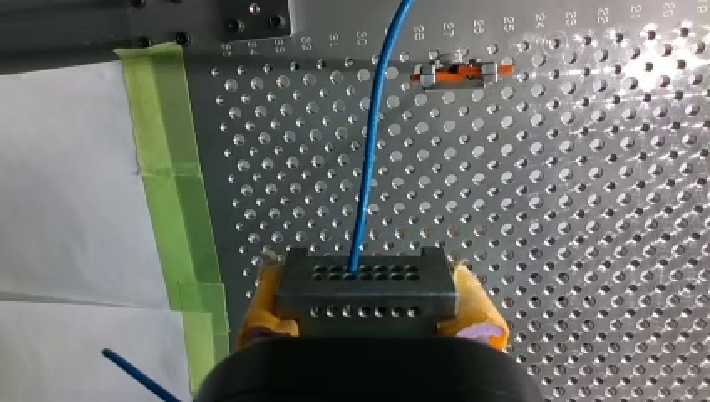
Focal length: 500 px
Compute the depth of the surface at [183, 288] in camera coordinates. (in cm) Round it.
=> 43 cm
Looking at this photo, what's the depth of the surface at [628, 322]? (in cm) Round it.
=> 39 cm
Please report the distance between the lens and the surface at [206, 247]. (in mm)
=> 418 mm
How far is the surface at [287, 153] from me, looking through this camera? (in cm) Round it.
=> 39 cm
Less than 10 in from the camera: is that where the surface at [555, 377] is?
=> no
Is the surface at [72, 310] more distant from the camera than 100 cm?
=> no
